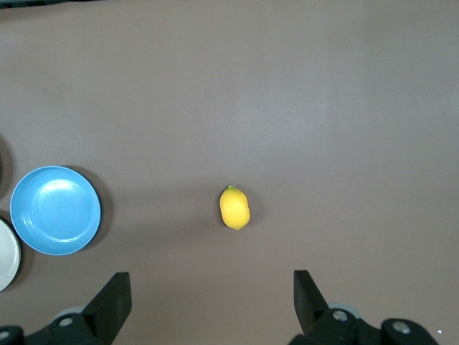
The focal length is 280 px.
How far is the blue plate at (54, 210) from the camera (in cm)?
60.7
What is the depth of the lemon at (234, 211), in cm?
56.6
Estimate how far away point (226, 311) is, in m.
0.638
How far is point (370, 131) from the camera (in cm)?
59.8
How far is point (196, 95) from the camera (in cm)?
59.7
